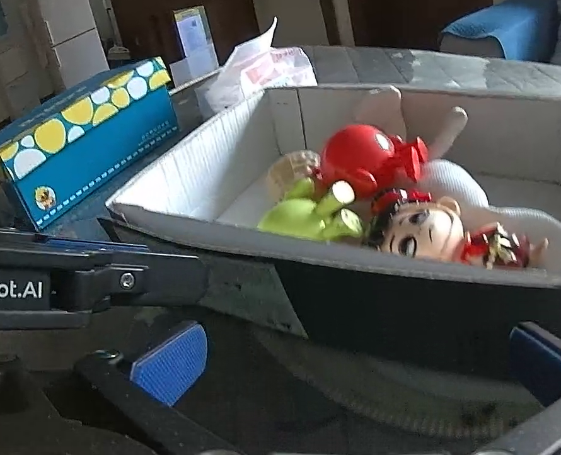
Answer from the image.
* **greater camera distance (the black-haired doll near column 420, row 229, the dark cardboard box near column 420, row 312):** the black-haired doll
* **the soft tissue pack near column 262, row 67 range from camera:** 495mm
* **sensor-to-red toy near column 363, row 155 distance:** 264mm
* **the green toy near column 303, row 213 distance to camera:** 246mm
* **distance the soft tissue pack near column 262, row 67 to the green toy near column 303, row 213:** 302mm
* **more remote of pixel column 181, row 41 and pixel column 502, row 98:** pixel column 181, row 41
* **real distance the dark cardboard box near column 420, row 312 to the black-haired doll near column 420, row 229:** 44mm
